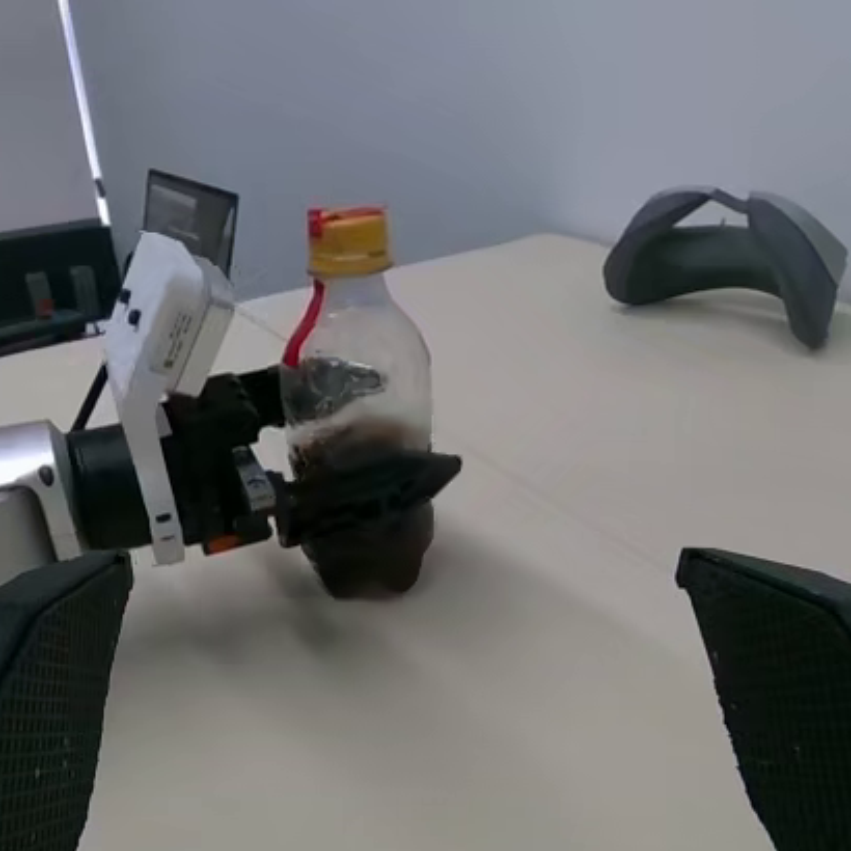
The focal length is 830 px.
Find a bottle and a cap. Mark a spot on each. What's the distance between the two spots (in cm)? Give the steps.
Bottle: at (355, 374), depth: about 30.3 cm
Cap: at (345, 237), depth: about 29.1 cm
Offset in the image plane: about 4.7 cm
Depth offset = 30.3 - 29.1 = 1.2 cm
Total distance = sqrt(offset in the image plane^2 + depth offset^2) = sqrt(4.7^2 + 1.2^2) = 4.9 cm
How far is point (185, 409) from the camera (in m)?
0.30
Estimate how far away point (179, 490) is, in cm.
29.9
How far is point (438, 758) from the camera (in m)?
0.29
